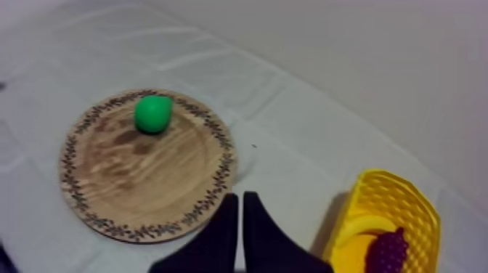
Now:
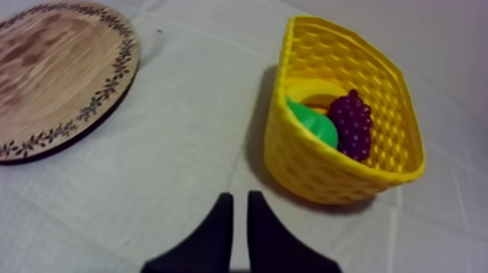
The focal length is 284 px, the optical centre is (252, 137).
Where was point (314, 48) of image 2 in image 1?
[377, 189]
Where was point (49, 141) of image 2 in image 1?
[157, 234]
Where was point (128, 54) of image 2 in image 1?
[227, 170]
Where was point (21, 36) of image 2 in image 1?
[131, 120]
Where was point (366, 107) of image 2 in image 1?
[405, 244]
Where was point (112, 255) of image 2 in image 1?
out of view
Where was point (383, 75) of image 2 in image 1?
[426, 218]
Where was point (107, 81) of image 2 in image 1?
[207, 192]
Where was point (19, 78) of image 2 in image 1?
[131, 165]
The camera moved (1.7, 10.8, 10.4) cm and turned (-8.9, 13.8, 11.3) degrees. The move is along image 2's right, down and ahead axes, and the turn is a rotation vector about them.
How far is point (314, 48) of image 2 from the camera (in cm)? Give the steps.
In image 1: (377, 189)
Lens distortion: too large to triangulate
Estimated depth: about 36.7 cm
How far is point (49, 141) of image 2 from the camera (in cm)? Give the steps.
In image 1: (157, 234)
Lens distortion: too large to triangulate
Estimated depth: about 23.9 cm
